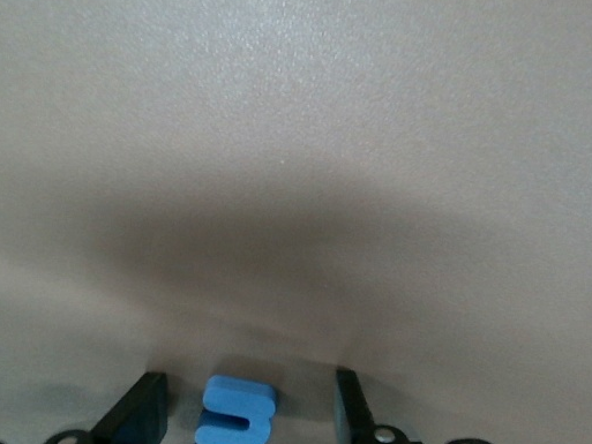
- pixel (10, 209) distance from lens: 5.1 in.
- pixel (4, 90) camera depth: 4.8 in.
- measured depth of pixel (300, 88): 5.1 in.
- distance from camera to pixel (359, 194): 5.4 in.
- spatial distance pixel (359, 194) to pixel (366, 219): 0.3 in.
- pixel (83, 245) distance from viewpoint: 5.3 in.
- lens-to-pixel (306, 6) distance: 4.9 in.
